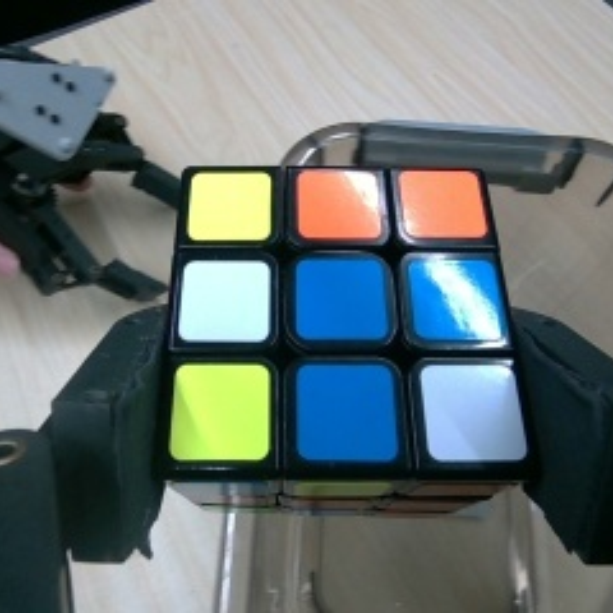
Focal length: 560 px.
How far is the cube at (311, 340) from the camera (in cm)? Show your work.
True size ≈ 5.5 cm
Edges: (167, 340), (512, 340)
Apparent size = 512 - 167 = 345 px
Depth = focal length × true size / apparent size = 560 × 5.5 / 345 = 8.9 cm
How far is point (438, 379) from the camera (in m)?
0.087
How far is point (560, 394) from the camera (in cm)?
7.7
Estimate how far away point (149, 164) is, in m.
0.356
